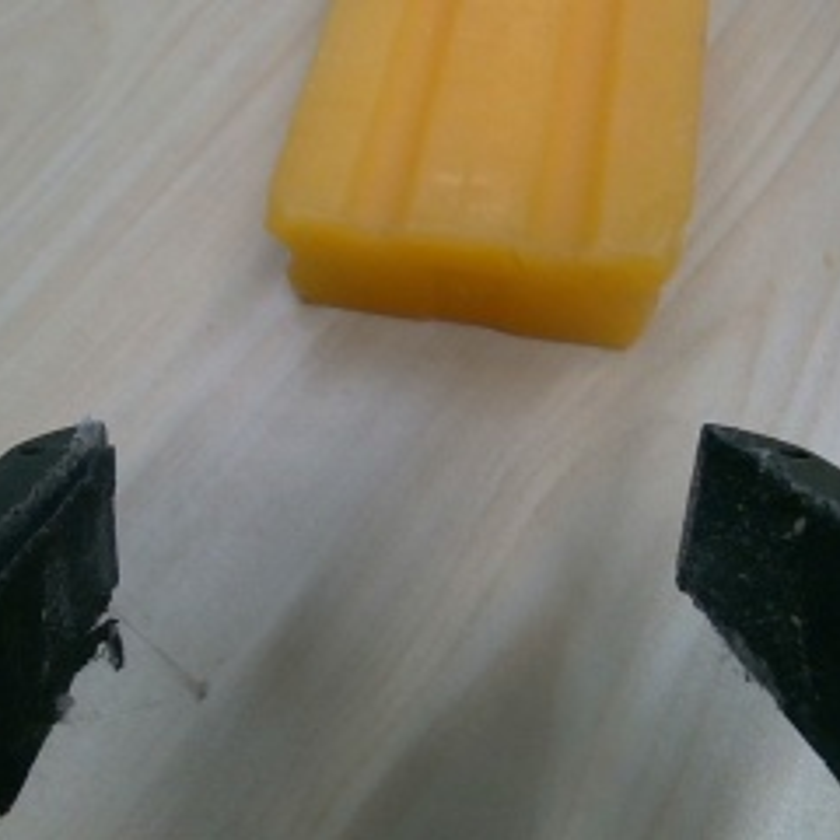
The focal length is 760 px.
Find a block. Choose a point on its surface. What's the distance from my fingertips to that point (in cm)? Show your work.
Where the fingertips would meet: pixel (397, 470), depth ≈ 11.4 cm
Block: pixel (491, 148), depth ≈ 13.1 cm
Ahead = object depth - fingertip depth = 13.1 - 11.4 = 1.7 cm
Right of the fingertips ≈ 1.8 cm
Down from the fingertips ≈ -5.4 cm
Straight-line distance = sqrt(ahead^2 + right^2 + down^2) = sqrt(1.7^2 + 1.8^2 + (-5.4)^2) = 5.9 cm
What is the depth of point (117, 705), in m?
0.14
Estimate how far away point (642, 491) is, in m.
0.14
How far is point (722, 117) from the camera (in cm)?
16.4
